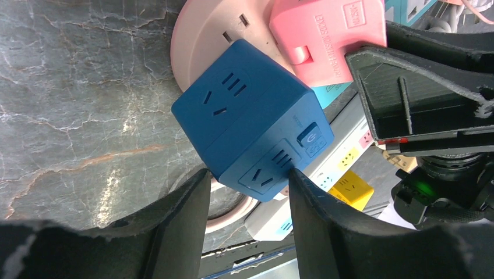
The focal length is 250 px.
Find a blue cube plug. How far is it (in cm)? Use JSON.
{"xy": [247, 110], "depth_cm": 12.2}
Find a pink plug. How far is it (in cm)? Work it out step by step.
Location: (321, 28)
Edge pixels: (278, 43), (386, 43)
Span in the image = 386 − 278 = 108 px
Physical span ≈ 5.7 cm
Distance from the camera = focal length × physical span / span in the image = 250 × 5.7 / 108 = 13.2 cm
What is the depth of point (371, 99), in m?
0.164
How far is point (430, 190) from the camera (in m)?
0.259
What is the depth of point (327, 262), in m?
0.073
